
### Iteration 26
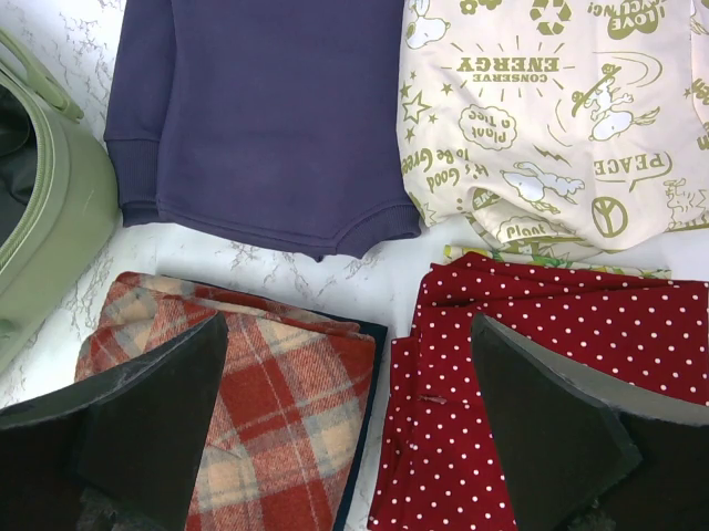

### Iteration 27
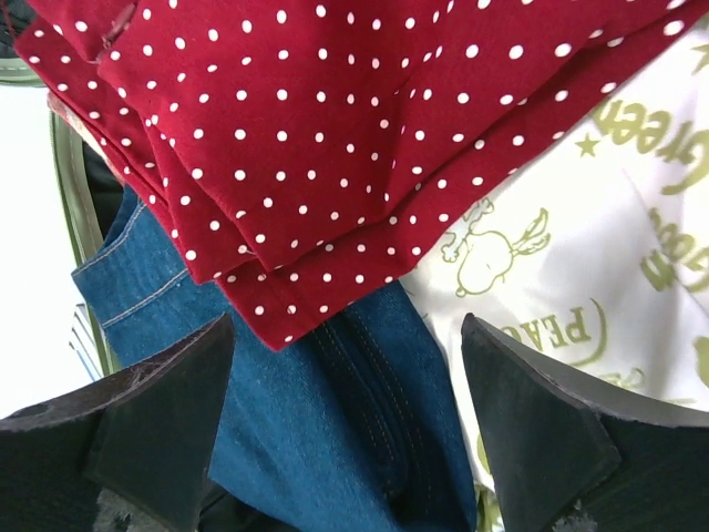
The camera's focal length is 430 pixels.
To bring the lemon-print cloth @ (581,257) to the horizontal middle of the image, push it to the left.
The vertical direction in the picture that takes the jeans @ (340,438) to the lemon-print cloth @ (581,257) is up.
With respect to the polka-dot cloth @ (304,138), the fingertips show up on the right side of the frame.
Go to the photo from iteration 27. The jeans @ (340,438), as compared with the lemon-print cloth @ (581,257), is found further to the left in the image.
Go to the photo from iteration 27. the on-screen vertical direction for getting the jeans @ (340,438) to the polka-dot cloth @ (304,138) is up
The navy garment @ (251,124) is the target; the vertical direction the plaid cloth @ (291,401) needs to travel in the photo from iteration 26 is up.
